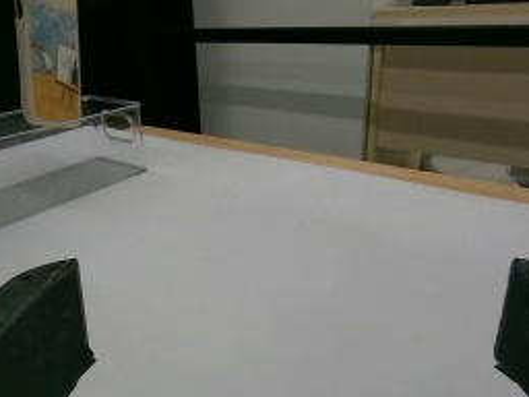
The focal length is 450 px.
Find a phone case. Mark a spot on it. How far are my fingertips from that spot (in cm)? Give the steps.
Where the fingertips would meet: pixel (286, 274), depth ~ 11.2 cm
Phone case: pixel (46, 21), depth ~ 42.0 cm
Forward = object depth - fingertip depth = 42.0 - 11.2 = 30.8 cm
Right of the fingertips ~ -20.1 cm
Down from the fingertips ~ -21.9 cm
Straight-line distance = sqrt(forward**2 + right**2 + down**2) = sqrt(30.8**2 + (-20.1)**2 + (-21.9)**2) = 42.8 cm
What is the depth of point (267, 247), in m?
0.335
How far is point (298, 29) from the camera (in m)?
1.198
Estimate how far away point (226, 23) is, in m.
1.657
